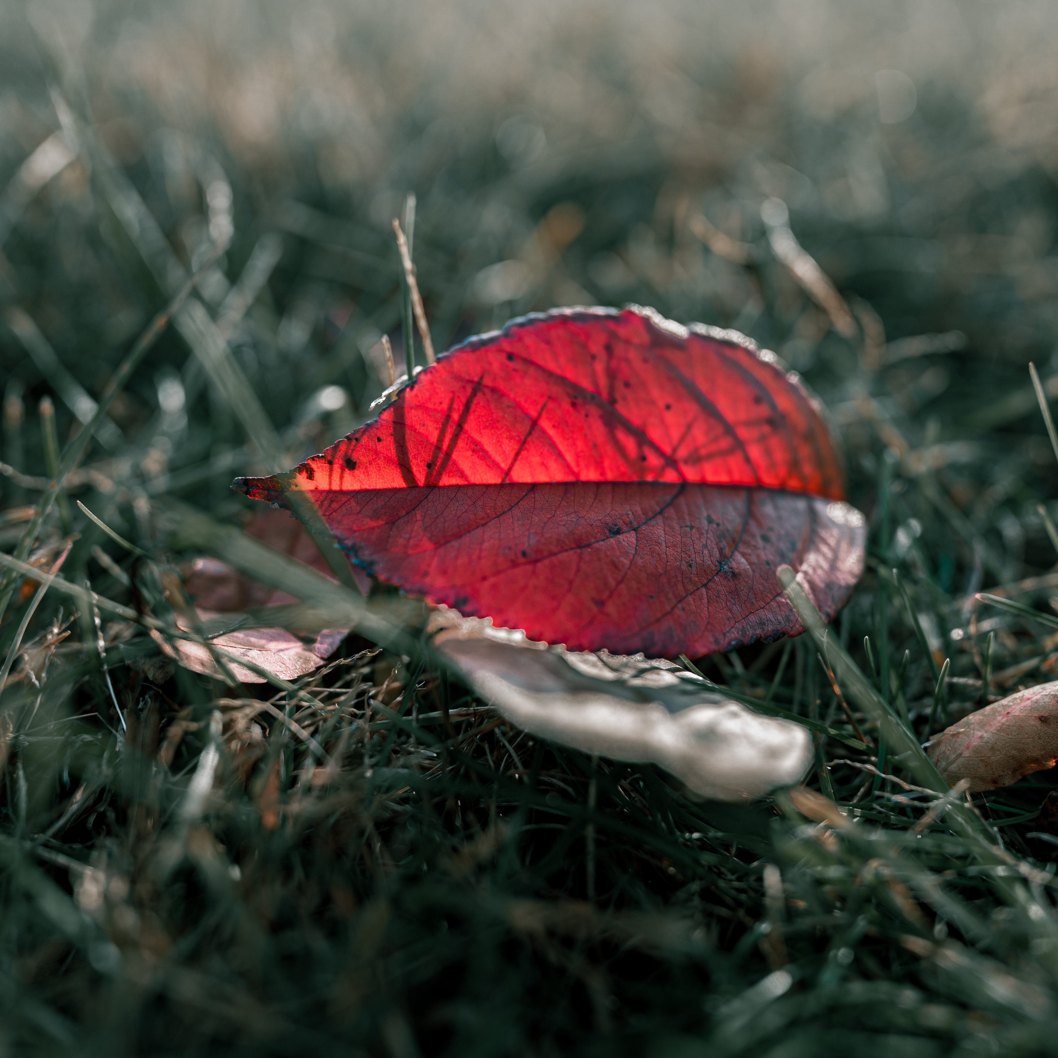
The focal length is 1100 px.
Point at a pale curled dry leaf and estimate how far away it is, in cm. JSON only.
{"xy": [626, 709], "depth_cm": 9.5}
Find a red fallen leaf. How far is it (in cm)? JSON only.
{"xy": [596, 486], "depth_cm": 11.8}
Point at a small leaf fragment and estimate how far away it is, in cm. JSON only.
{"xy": [1015, 733], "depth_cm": 11.3}
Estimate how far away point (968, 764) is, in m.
0.114
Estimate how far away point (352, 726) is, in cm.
11.2
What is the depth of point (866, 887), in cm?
9.9
